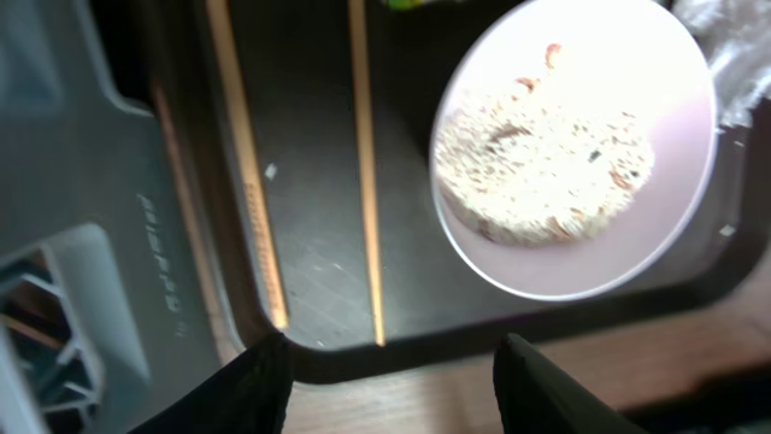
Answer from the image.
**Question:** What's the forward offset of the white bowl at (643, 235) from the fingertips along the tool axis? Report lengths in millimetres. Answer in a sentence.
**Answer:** The along-axis distance from the fingertips to the white bowl works out to 85 mm.

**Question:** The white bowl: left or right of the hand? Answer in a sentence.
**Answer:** From the hand's current position, the white bowl is to the right.

